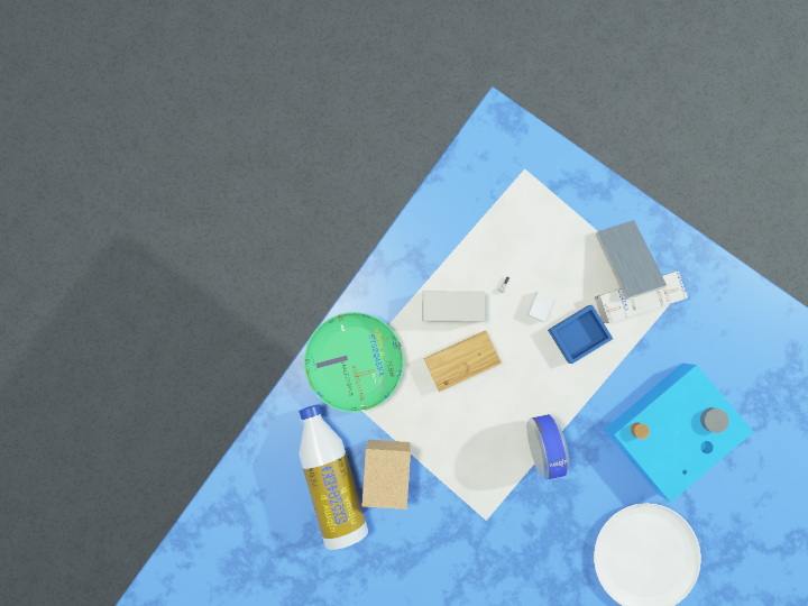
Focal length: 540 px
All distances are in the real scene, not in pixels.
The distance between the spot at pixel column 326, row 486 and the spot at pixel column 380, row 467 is 0.08 metres.
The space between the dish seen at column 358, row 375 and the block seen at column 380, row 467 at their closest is 0.05 metres.
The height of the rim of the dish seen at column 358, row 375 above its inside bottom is 0.02 metres.
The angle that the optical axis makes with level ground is 87°.
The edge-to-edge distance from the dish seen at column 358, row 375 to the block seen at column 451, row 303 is 0.04 metres.
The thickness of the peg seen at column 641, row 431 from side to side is 0.02 metres.
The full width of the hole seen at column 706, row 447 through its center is 0.02 metres.
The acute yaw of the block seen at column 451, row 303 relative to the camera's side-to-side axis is 1°.
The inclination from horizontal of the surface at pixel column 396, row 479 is 0°.
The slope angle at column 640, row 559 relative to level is 0°.
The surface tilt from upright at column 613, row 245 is 74°.
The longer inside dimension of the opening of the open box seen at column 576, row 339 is 0.06 metres.
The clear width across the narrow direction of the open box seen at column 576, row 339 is 0.05 metres.
